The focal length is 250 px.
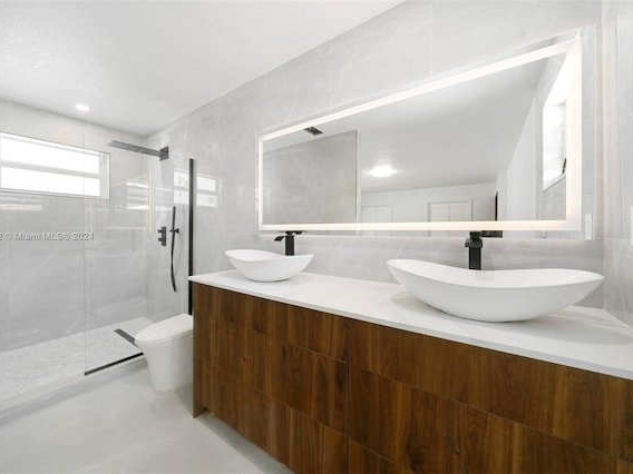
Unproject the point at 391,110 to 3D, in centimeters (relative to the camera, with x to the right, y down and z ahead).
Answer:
(41, -69, 138)

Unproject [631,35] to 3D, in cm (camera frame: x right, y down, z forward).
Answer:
(97, -62, 81)

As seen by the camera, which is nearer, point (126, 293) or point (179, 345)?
point (179, 345)

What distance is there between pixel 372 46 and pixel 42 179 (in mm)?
3245

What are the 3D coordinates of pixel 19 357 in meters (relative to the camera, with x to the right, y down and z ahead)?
(-2.63, 1.07, 2.11)

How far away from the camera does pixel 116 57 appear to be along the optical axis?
172cm

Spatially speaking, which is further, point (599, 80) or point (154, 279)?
point (154, 279)

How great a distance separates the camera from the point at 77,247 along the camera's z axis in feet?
8.43

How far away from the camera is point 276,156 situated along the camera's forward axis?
1.86 m

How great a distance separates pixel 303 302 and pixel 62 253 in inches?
118

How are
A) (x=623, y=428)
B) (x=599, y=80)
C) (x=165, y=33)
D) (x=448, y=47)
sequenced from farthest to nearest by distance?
(x=165, y=33)
(x=448, y=47)
(x=599, y=80)
(x=623, y=428)

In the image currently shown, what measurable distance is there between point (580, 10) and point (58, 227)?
4.04 meters

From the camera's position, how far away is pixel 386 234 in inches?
56.0

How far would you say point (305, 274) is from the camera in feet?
5.49

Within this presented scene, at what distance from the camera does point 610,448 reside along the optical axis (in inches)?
22.8

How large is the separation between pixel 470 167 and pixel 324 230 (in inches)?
33.6

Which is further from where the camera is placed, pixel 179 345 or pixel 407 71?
pixel 179 345

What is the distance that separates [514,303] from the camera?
72cm

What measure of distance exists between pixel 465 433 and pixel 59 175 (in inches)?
147

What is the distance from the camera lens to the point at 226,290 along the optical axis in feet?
4.37

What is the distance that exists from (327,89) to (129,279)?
268 cm

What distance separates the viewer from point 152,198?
7.90ft

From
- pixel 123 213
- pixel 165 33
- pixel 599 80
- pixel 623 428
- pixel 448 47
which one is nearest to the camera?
pixel 623 428
